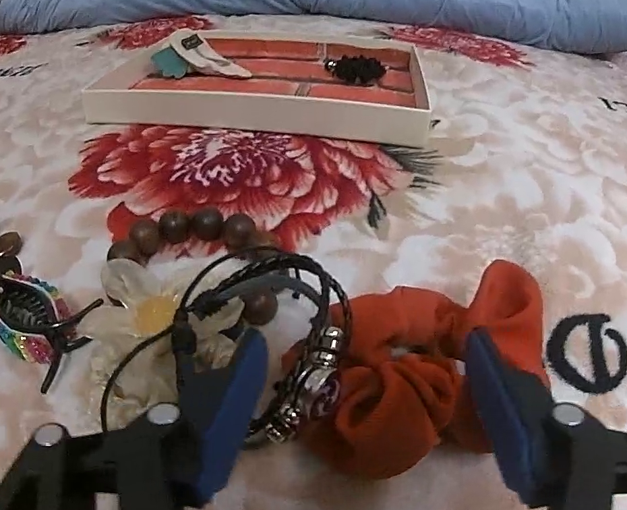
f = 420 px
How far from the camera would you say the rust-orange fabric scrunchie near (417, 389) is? Somewhere near 130 millimetres.
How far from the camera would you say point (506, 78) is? Somewhere near 471 millimetres.
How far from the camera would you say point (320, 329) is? Somewhere near 141 millimetres.
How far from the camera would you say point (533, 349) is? Somewhere near 133 millimetres.
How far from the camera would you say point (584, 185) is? Somewhere near 278 millimetres.
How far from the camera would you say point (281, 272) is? Somewhere near 158 millimetres.
